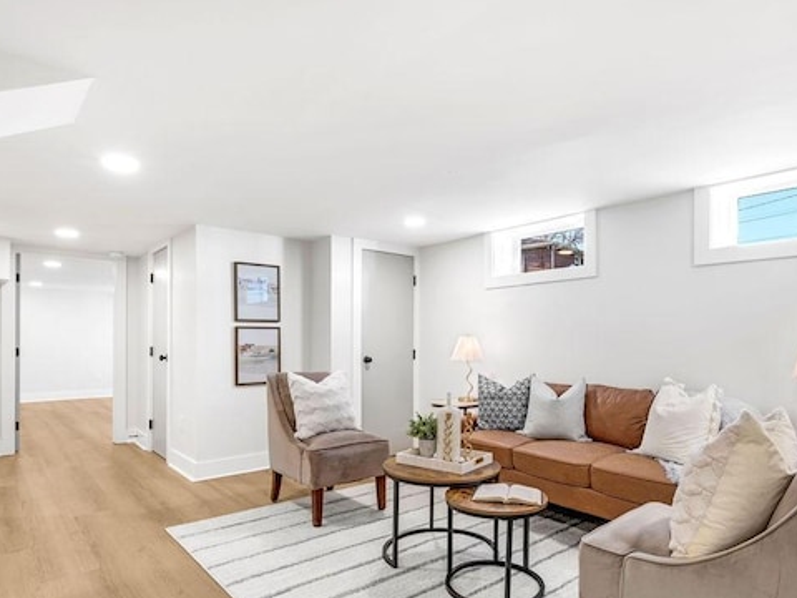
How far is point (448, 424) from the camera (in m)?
2.748
